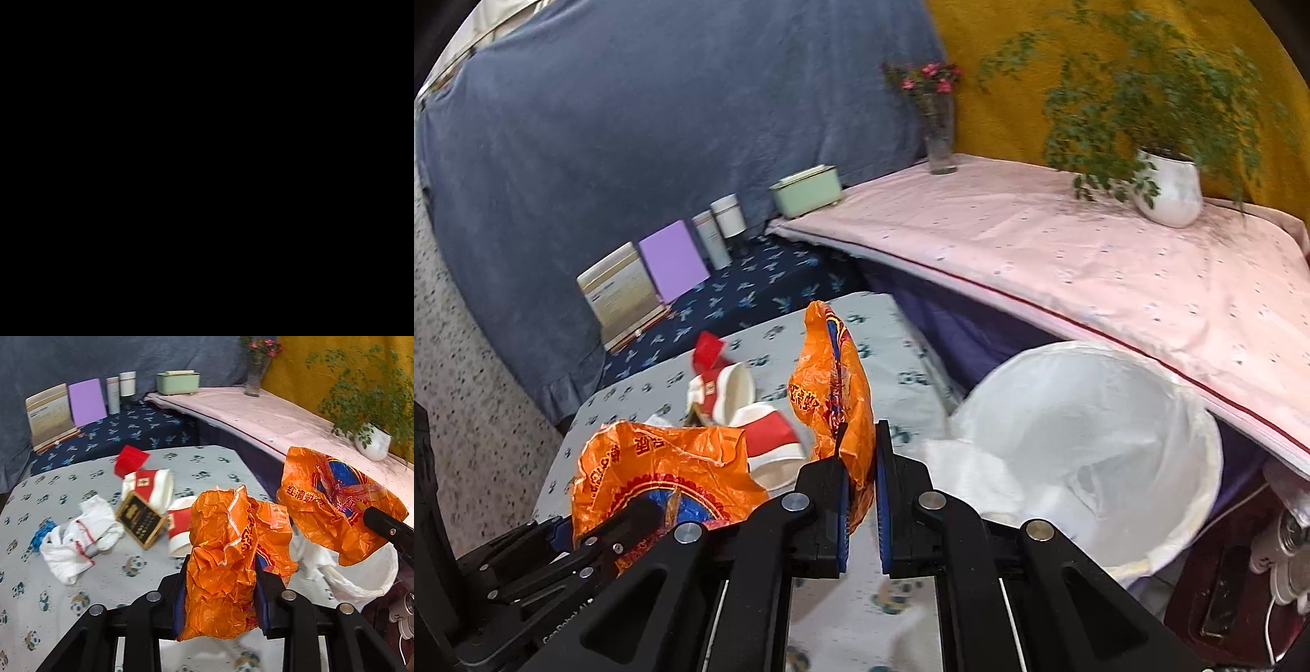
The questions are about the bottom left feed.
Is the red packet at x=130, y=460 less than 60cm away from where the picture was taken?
Yep
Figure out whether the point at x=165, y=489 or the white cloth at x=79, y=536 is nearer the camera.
The white cloth at x=79, y=536
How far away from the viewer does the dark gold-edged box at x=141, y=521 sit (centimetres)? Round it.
29cm
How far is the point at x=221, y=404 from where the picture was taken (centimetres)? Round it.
78cm
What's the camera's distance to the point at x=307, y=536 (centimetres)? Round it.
17cm
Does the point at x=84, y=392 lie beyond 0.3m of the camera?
Yep
